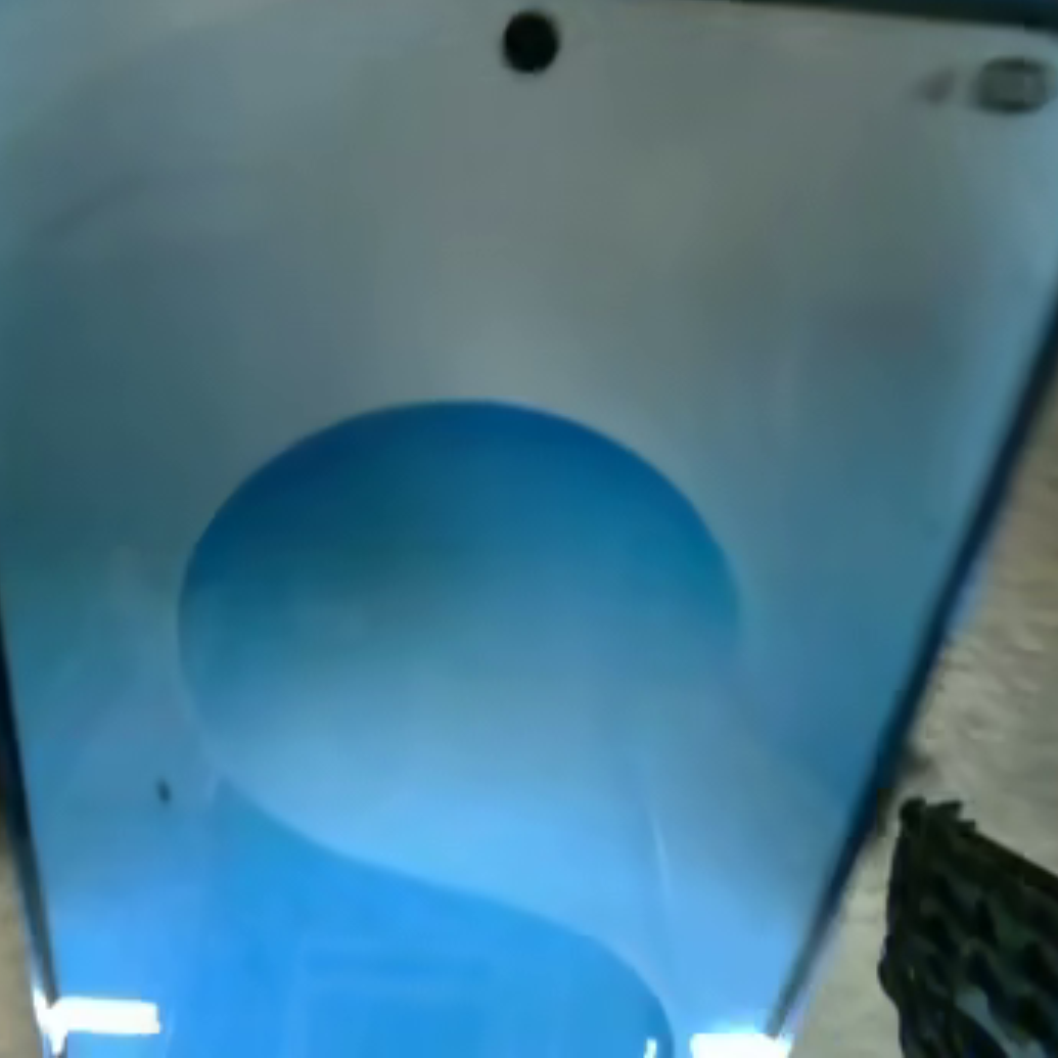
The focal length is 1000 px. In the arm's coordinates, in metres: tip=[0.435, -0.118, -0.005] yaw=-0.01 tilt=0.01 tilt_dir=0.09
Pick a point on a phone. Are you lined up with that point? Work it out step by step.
Phone: pixel (507, 286)
Spot straight below the gripper: (427, 860)
Error right in the picture: about 0.004 m
Error up in the picture: about 0.056 m
Picture right, in the arm's axes = (cos(yaw), sin(yaw)) = (cos(-0.01), sin(-0.01)) = (1.000, -0.010)
Picture up, in the arm's axes = (-sin(yaw), cos(yaw)) = (0.010, 1.000)
Move = error right * picture right + error up * picture up = 0.004 * (1.000, -0.010) + 0.056 * (0.010, 1.000) = (0.005, 0.056) m
Target = tip + move = (0.435, -0.118) + (0.005, 0.056) = (0.440, -0.062) m
Distance to move = sqrt(0.005^2 + 0.056^2) = 0.056 m
Lined up (within 0.02 m)? 0.056 >= 0.02, so no
